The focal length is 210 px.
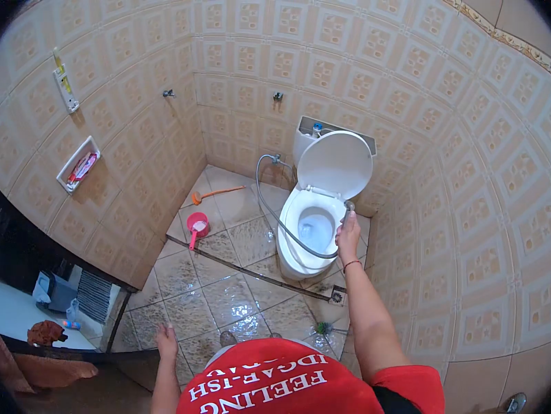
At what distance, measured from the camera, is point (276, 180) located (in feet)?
5.318

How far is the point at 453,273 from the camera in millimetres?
528

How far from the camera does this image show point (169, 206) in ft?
4.350

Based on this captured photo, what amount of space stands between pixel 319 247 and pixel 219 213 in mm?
774

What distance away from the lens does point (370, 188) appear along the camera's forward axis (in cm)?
145.9

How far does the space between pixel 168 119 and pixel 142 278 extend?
104.3 cm

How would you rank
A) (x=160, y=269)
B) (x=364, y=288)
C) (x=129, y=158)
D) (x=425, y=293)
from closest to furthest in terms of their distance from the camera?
(x=364, y=288) → (x=425, y=293) → (x=129, y=158) → (x=160, y=269)

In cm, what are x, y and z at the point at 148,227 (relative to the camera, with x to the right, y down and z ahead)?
(-79.2, 12.3, 114.3)

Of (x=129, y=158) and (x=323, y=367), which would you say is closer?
(x=323, y=367)

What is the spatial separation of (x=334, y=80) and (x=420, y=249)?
0.907 meters

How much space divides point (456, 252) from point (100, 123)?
146.9 centimetres

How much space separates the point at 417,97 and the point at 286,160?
922 mm

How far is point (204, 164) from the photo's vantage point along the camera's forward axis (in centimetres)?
167.1

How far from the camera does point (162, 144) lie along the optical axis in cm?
103.1

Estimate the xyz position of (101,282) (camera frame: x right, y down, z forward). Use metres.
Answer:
(-1.302, 0.559, 1.099)

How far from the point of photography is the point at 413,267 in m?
0.830

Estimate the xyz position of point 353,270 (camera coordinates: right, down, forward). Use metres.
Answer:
(0.193, 0.156, 0.483)

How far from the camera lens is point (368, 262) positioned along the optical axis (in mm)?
1389

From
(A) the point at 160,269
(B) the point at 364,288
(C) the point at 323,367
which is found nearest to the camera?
(C) the point at 323,367

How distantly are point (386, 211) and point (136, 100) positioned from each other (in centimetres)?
161.8

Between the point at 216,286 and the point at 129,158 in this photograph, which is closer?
the point at 129,158

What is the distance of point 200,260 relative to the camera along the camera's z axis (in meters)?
1.376
